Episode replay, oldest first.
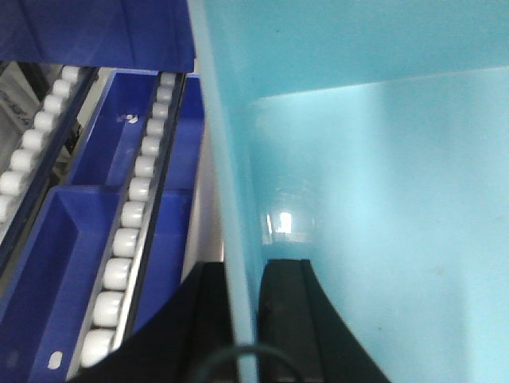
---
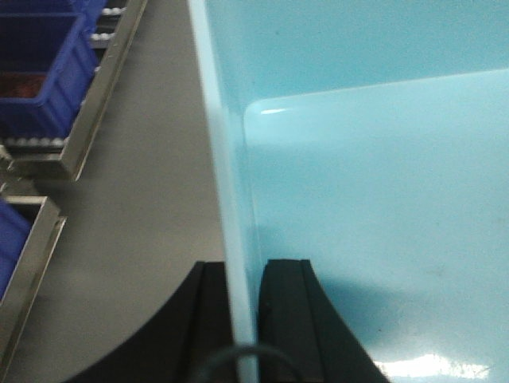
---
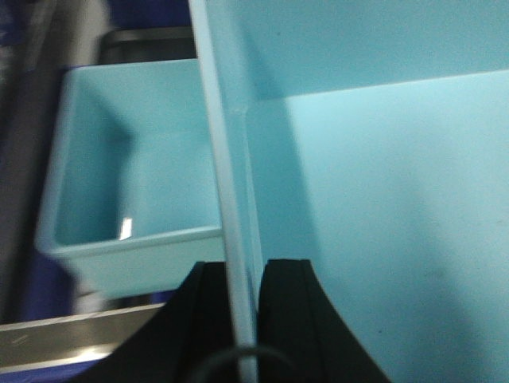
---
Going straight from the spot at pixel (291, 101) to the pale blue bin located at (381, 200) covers 7.6 centimetres.
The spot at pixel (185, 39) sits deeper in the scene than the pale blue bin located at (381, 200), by 35.2 centimetres.
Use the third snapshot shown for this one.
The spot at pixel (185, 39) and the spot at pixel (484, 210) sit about 45.5 centimetres from each other.
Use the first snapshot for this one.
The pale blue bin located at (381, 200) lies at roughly 18.4 centimetres from the camera.
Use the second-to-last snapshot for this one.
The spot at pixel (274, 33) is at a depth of 17.7 centimetres.
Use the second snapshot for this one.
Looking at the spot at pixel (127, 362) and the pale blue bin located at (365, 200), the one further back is the pale blue bin located at (365, 200).
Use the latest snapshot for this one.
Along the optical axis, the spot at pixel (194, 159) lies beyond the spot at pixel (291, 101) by 25.1 centimetres.
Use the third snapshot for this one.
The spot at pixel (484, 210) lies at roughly 20.2 centimetres from the camera.
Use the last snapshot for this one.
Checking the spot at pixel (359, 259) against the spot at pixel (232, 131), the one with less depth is the spot at pixel (232, 131).
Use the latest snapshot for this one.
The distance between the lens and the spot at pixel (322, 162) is 20.7 centimetres.
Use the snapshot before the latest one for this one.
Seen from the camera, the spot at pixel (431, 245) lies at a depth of 17.3 centimetres.
